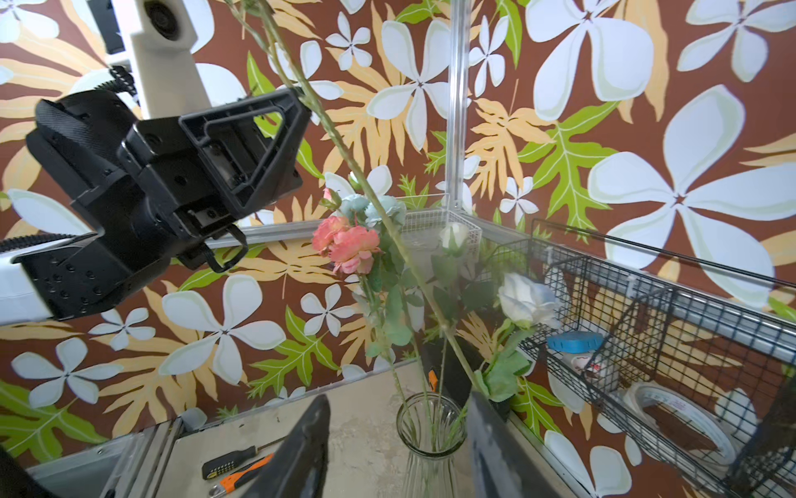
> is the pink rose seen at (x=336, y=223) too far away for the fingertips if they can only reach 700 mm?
no
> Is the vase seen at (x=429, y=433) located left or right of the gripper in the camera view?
right
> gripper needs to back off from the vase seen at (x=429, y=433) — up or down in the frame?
up
